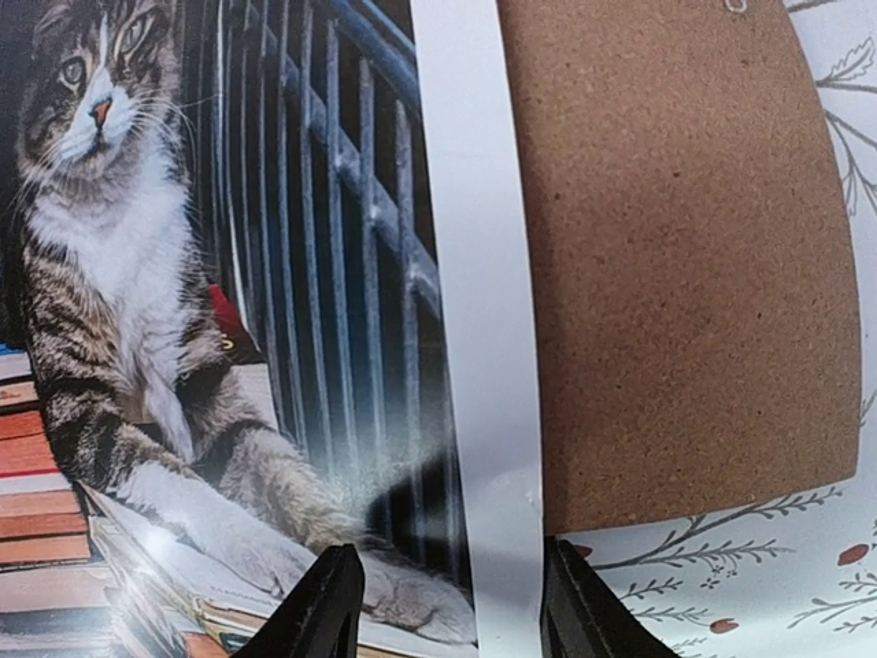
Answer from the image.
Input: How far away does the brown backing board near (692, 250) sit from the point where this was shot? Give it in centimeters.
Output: 7.0
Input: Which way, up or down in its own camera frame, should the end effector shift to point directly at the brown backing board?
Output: up
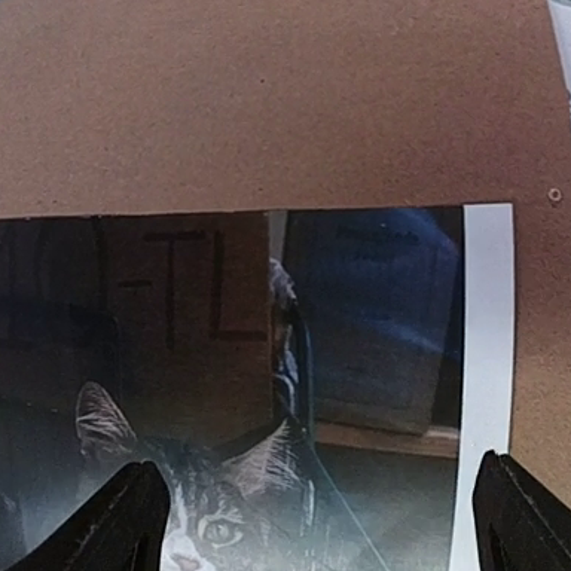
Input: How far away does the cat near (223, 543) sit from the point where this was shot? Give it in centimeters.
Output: 17.1
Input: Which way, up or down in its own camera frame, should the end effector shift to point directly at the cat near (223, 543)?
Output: down
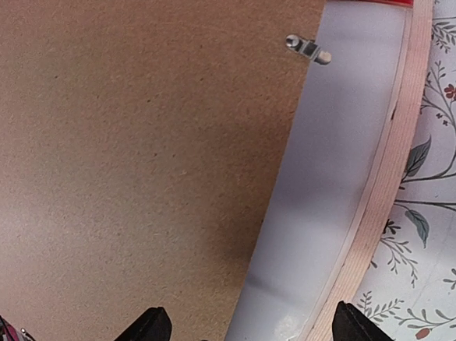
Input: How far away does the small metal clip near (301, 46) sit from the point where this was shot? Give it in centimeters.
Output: 10.7
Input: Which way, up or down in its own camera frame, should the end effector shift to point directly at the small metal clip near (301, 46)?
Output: up
